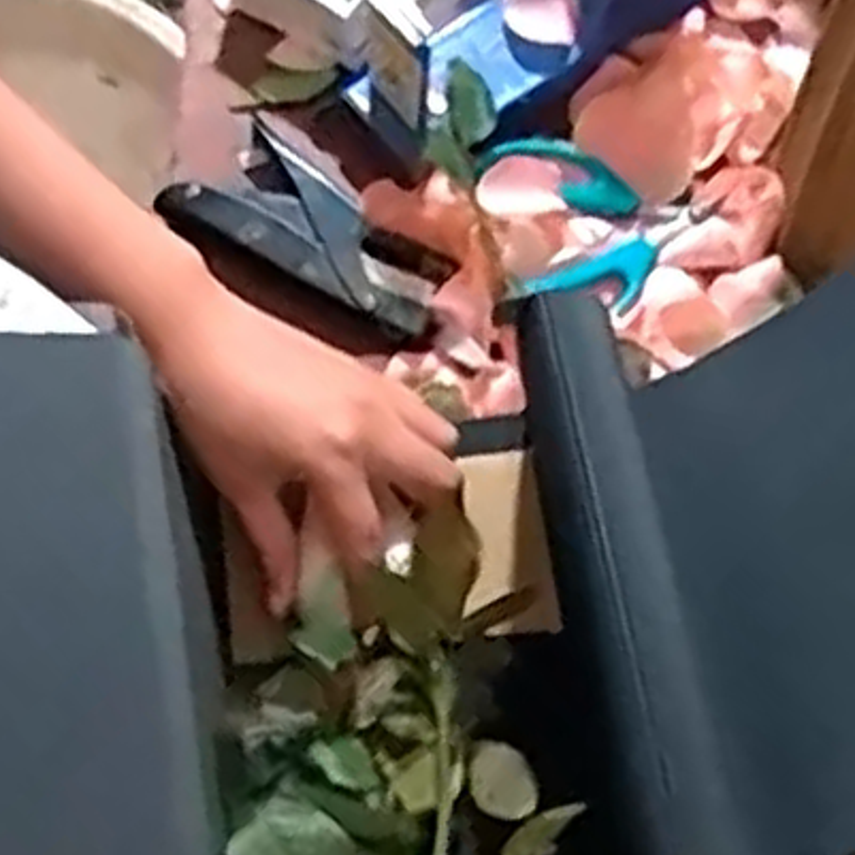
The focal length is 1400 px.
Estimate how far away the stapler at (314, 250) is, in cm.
72.0
